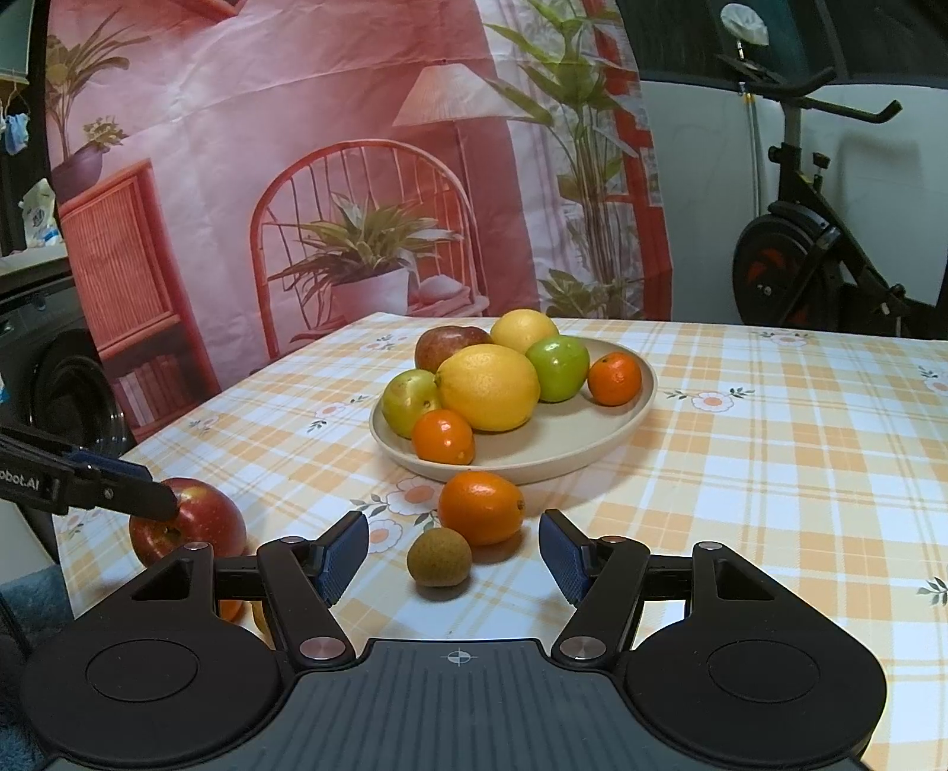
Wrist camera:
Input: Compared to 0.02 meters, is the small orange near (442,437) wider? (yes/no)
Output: Yes
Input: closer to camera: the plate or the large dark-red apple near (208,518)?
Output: The large dark-red apple
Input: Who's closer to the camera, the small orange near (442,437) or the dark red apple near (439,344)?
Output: The small orange
